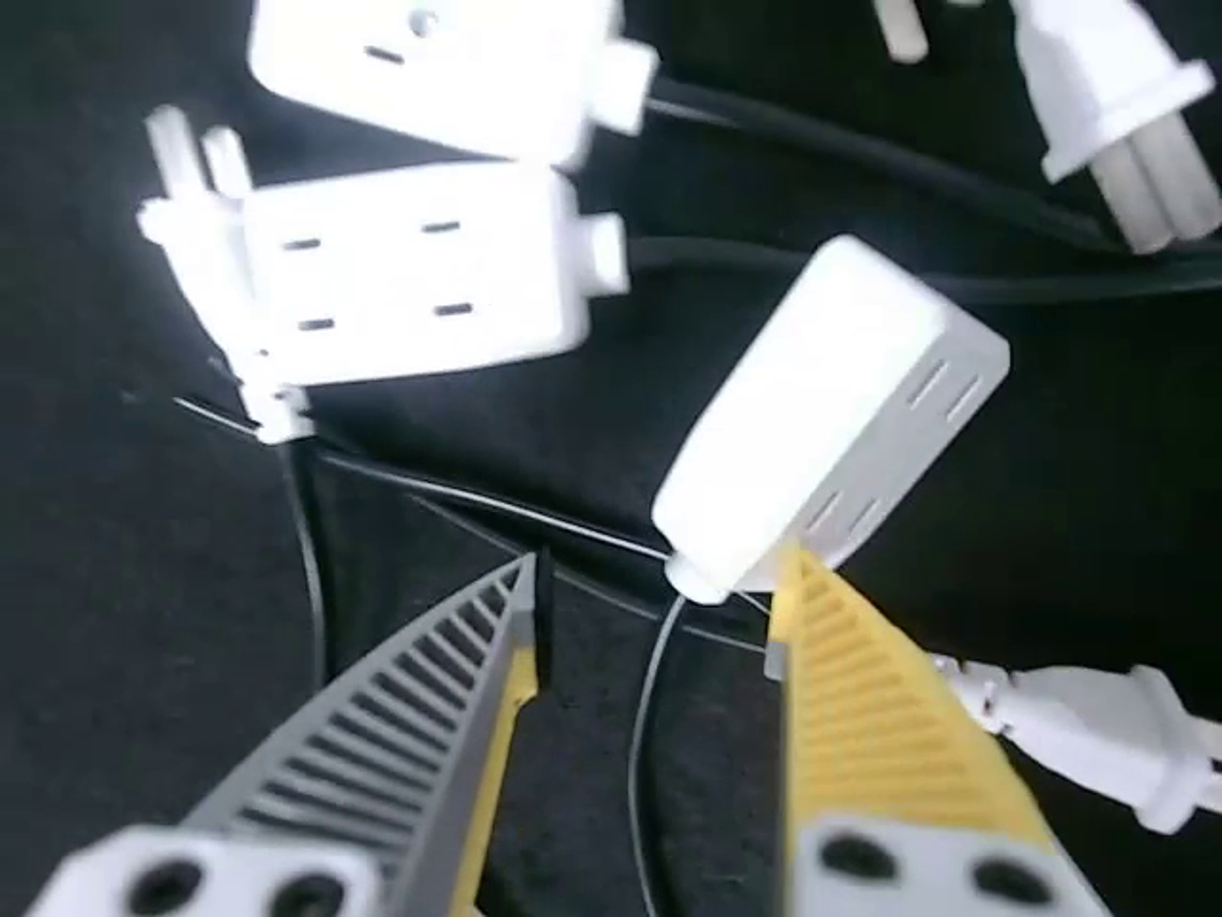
A card covers exactly one half of the image, left or right. Which half must it be if the white rectangular socket block at pixel (x=867, y=371) is showing? -> left
To blur out the white rectangular socket block at pixel (x=867, y=371) for privacy, which half of the image should I blur, left or right? -> right
